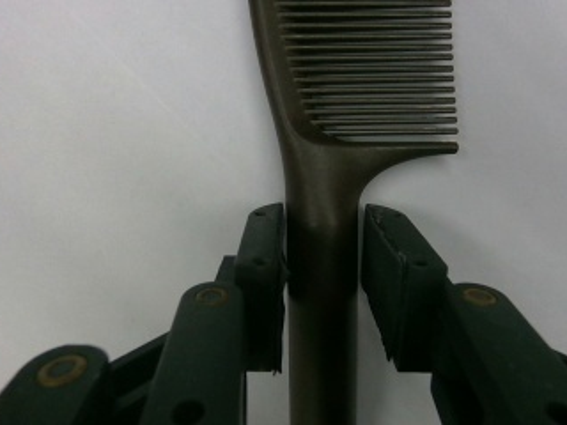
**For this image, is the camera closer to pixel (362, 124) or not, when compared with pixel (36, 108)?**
Yep.

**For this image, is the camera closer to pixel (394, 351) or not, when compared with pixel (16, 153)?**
Yep.

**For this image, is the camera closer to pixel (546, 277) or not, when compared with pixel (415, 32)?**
Nope.

